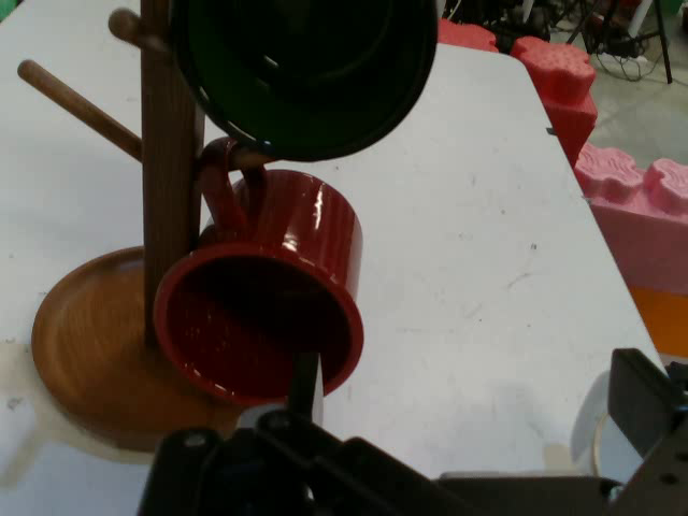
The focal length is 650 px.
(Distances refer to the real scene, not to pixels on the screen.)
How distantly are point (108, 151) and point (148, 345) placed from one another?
9.11 inches

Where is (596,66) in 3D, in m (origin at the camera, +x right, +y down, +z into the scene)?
(0.913, -0.697, 2.385)

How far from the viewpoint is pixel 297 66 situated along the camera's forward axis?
304 millimetres

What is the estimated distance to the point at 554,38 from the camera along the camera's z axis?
2439 millimetres

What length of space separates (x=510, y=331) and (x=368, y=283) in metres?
0.107

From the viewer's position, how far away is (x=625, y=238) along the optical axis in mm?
1128

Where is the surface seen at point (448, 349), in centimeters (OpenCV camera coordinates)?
(7.0, 6.3, 43.9)

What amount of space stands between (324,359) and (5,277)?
0.226 meters

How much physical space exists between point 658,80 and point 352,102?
2516 mm

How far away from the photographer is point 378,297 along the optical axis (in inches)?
18.41

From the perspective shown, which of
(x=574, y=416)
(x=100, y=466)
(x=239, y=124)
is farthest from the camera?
(x=574, y=416)

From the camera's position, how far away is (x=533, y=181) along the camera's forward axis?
24.71 inches

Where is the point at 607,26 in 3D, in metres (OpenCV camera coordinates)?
(0.965, -0.849, 2.407)

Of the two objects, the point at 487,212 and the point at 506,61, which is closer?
the point at 487,212

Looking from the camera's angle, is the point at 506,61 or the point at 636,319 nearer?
the point at 636,319

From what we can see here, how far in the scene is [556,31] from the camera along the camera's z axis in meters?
2.498

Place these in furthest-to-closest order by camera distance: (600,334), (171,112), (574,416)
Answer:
(600,334)
(574,416)
(171,112)

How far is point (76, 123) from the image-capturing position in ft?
1.857

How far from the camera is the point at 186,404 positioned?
13.96 inches

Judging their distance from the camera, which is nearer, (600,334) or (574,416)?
(574,416)

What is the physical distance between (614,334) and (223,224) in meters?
0.320

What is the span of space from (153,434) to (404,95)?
0.218 metres

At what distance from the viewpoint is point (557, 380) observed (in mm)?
435
